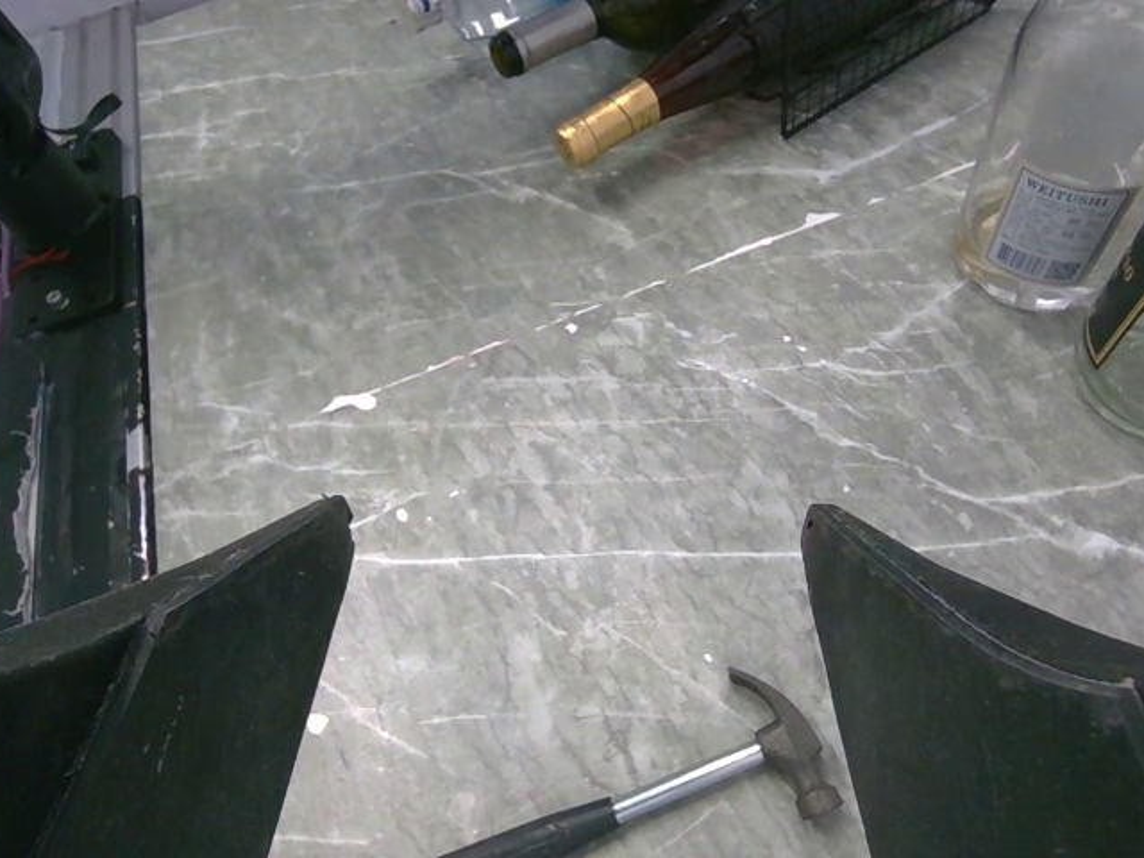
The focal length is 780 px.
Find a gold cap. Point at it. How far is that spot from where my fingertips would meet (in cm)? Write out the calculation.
Where the fingertips would meet: at (572, 523), depth: about 14.9 cm
Gold cap: at (628, 111), depth: about 46.6 cm
Forward = object depth - fingertip depth = 46.6 - 14.9 = 31.7 cm
Right of the fingertips: about 2.1 cm
Down from the fingertips: about -20.7 cm
Straight-line distance = sqrt(forward^2 + right^2 + down^2) = sqrt(31.7^2 + 2.1^2 + (-20.7)^2) = 37.9 cm
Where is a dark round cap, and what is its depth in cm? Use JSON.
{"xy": [506, 58], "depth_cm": 49.7}
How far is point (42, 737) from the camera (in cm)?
6.9
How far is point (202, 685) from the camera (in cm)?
9.6
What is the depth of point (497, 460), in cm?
41.4
